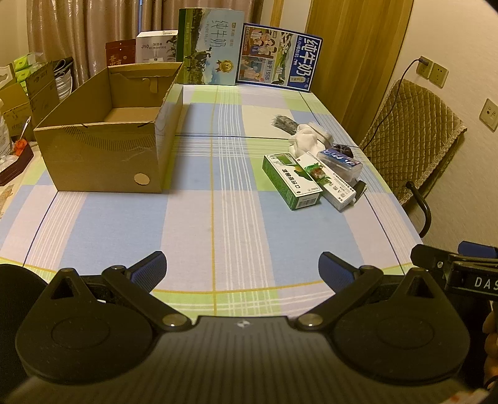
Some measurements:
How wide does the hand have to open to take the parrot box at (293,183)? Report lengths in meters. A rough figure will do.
0.06 meters.
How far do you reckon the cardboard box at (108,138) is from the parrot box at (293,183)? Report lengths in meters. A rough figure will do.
0.29 meters.
